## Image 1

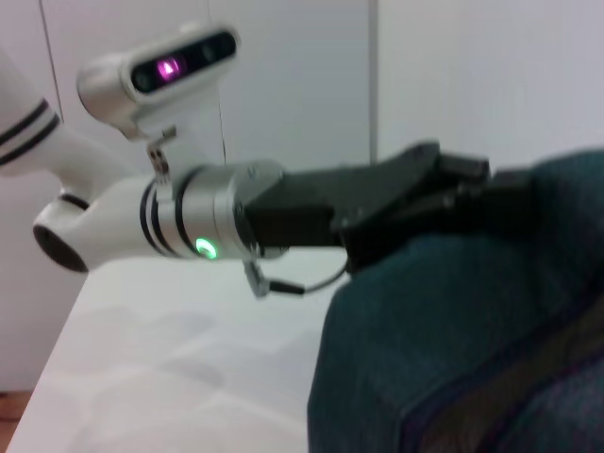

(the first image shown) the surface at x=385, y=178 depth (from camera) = 27 cm.
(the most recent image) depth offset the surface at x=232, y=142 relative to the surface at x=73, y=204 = 84 cm.
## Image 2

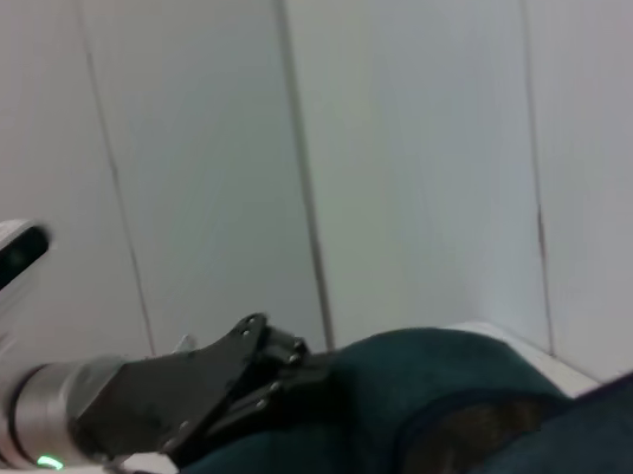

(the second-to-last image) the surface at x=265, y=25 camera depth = 117 cm.
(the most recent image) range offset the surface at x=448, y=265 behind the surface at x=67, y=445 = 51 cm.
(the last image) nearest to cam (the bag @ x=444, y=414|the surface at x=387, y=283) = The bag @ x=444, y=414.
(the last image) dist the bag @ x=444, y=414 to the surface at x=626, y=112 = 38 cm.
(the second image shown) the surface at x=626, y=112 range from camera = 54 cm.
